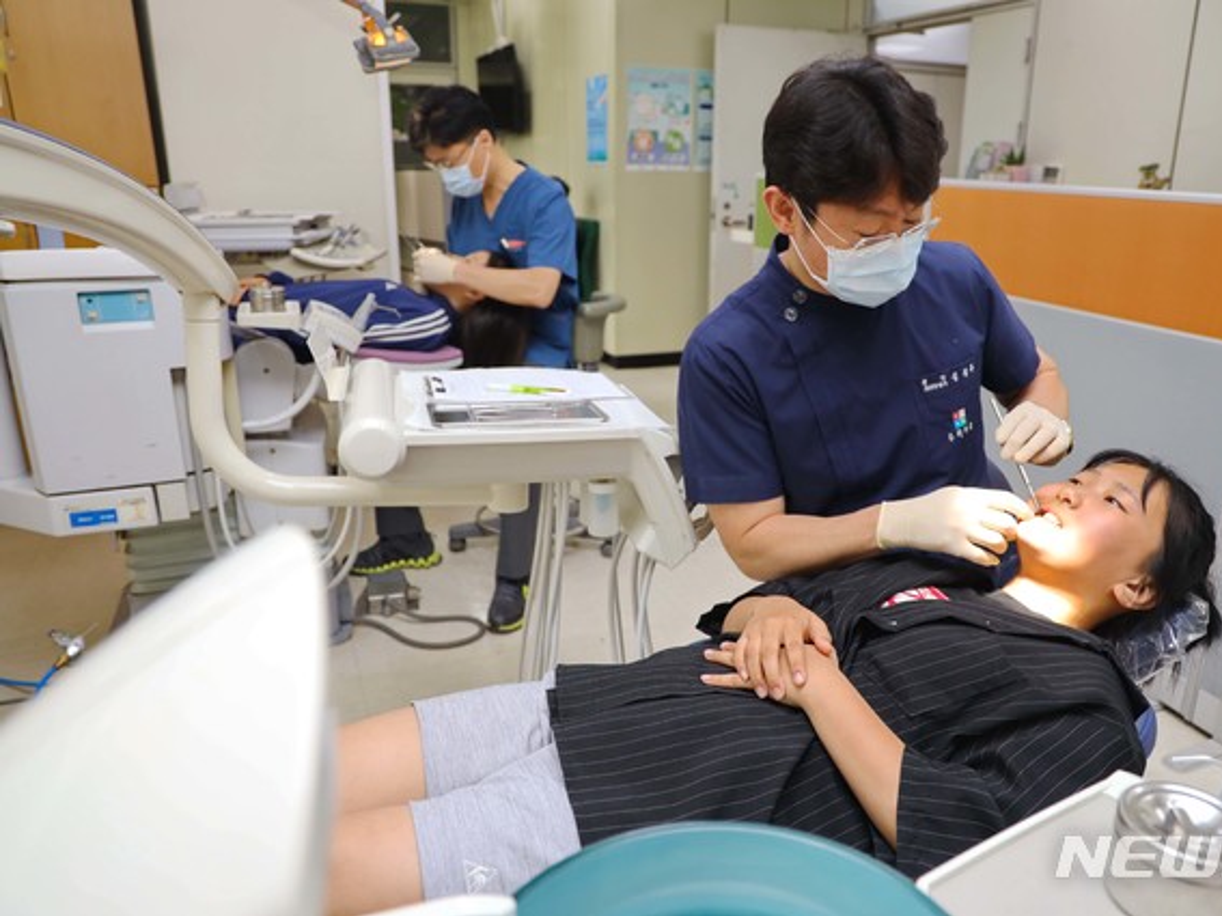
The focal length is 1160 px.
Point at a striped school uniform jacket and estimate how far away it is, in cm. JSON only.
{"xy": [921, 682], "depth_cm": 129.6}
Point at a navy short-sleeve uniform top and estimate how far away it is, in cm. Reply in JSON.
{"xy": [850, 389], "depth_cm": 152.2}
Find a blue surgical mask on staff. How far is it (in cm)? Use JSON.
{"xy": [869, 264], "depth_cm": 147.8}
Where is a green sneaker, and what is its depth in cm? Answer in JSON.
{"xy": [395, 557], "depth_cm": 300.6}
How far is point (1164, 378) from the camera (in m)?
2.40
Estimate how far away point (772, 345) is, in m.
1.52
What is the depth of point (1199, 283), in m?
2.31
